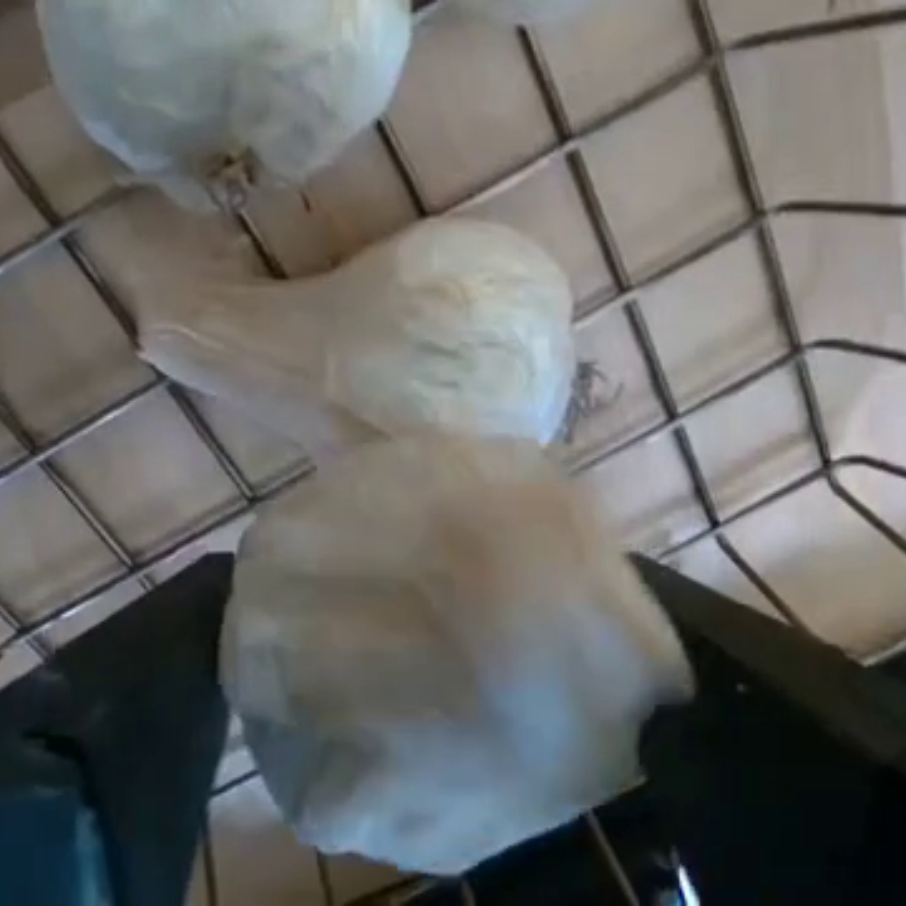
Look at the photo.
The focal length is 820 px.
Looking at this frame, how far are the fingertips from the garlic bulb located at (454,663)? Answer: 1.0 inches
